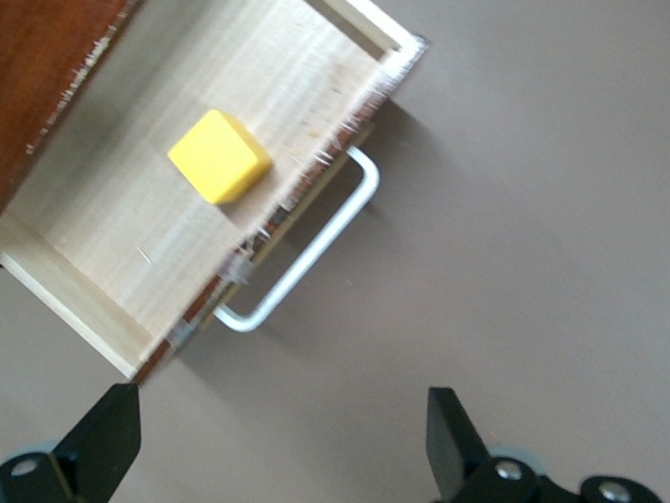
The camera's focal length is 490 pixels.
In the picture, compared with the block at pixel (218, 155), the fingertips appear lower.
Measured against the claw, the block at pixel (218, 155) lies left.
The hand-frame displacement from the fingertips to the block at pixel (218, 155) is 59 mm to the left, 84 mm up and 194 mm forward.
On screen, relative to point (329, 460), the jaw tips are higher.
